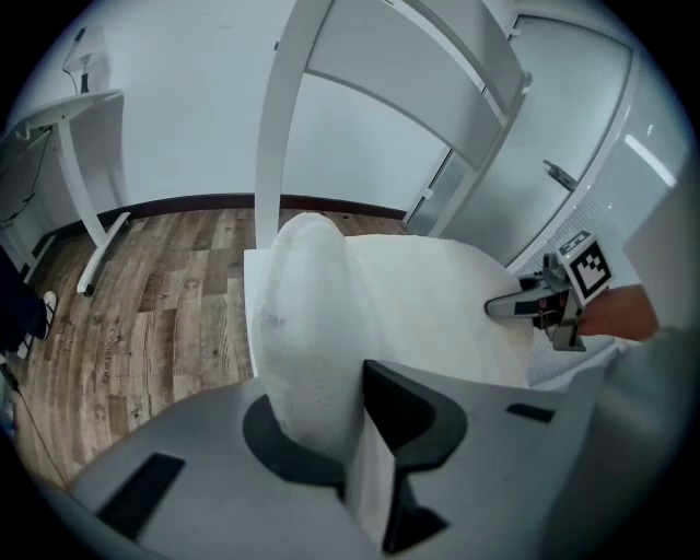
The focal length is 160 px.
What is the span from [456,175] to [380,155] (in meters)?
0.68

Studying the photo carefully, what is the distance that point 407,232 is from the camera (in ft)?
4.85

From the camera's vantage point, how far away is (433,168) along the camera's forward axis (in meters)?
1.22

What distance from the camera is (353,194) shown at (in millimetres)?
1221

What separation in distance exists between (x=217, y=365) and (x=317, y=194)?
1.16 metres

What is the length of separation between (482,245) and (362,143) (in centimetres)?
112.3

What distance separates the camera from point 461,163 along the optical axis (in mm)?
1039

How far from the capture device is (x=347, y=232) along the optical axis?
1.12 metres

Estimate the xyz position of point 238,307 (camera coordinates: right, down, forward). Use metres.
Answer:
(-0.428, 0.109, 0.561)

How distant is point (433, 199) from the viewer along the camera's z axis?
134.6 cm

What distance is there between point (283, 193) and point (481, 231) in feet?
4.78

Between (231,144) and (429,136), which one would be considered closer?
(231,144)

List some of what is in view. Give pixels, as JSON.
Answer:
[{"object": "chair", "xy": [287, 121]}]

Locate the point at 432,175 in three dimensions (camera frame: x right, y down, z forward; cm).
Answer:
(74.0, -94.0, 125.4)

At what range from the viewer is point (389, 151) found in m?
1.00

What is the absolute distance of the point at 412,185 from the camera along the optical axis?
1.32 metres

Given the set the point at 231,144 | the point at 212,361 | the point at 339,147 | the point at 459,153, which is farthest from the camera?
the point at 339,147

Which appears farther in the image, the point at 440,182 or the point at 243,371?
the point at 440,182
